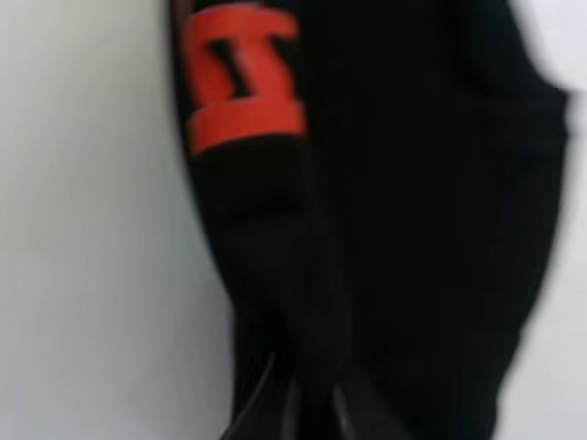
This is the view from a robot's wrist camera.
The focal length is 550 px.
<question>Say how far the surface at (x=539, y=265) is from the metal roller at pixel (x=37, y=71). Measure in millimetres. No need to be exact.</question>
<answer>I don't see the metal roller anywhere in the frame.</answer>
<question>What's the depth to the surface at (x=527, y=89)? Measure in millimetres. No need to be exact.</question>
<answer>293 mm.</answer>
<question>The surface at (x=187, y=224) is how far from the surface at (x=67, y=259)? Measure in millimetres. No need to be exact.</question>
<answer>58 mm.</answer>
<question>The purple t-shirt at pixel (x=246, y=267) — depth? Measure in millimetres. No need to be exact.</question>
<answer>I can't find the purple t-shirt in this picture.</answer>
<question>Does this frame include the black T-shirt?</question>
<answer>Yes.</answer>
